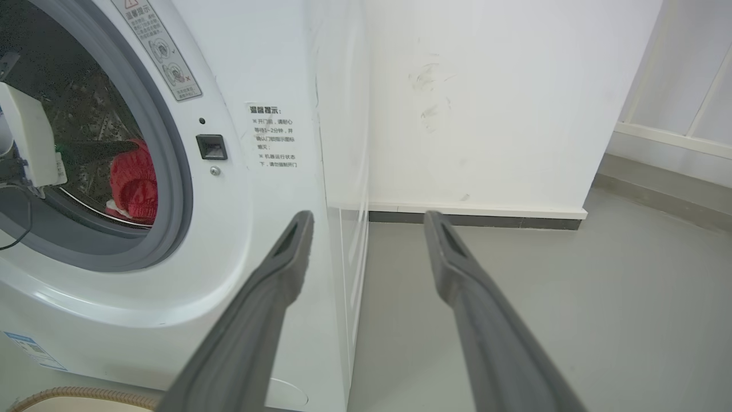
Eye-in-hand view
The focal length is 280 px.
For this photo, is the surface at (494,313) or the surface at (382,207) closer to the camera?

surface at (494,313)

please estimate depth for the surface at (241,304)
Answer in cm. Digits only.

7.1

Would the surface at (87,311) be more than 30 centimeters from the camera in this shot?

yes

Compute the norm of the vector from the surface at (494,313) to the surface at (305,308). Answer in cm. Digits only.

27.6

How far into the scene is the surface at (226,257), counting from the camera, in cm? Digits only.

30.8

